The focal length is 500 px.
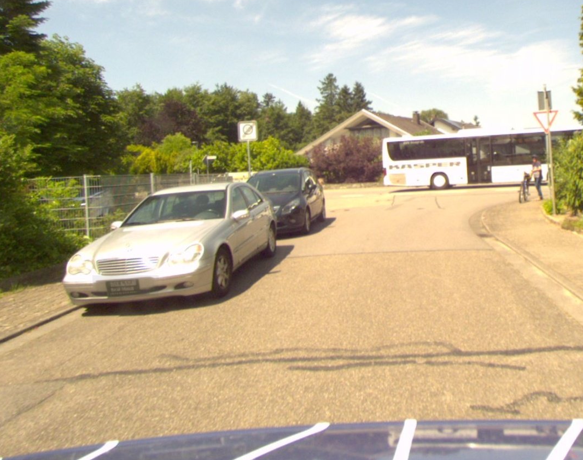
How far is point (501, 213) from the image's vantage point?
1361 centimetres

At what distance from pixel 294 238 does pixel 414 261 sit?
15.8ft

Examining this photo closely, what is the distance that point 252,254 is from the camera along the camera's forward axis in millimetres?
8163

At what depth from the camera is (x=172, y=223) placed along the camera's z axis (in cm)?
861

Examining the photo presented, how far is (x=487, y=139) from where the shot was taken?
24.8 m

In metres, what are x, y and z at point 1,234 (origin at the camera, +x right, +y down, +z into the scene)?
(-3.92, 0.00, 8.37)

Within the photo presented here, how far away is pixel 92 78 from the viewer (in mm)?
29352

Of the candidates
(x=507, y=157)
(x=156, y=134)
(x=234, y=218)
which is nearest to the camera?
(x=234, y=218)

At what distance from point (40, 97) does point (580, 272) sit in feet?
57.6

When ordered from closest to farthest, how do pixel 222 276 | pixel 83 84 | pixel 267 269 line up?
pixel 222 276 < pixel 267 269 < pixel 83 84

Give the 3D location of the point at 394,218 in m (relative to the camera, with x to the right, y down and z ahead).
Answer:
(3.27, -0.32, 15.01)

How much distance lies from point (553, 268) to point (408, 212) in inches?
356

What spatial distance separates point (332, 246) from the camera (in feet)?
35.1

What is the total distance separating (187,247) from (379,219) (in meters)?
9.40

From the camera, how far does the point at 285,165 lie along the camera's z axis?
43646mm

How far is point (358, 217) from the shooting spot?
647 inches

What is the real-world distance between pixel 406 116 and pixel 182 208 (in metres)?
51.5

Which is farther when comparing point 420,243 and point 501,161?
point 501,161

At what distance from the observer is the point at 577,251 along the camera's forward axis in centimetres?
780

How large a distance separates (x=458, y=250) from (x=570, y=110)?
7679mm

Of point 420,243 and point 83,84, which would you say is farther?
point 83,84

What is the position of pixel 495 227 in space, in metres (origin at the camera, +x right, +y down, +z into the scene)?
(5.01, -0.01, 11.38)

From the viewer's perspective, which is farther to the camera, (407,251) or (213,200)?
(407,251)
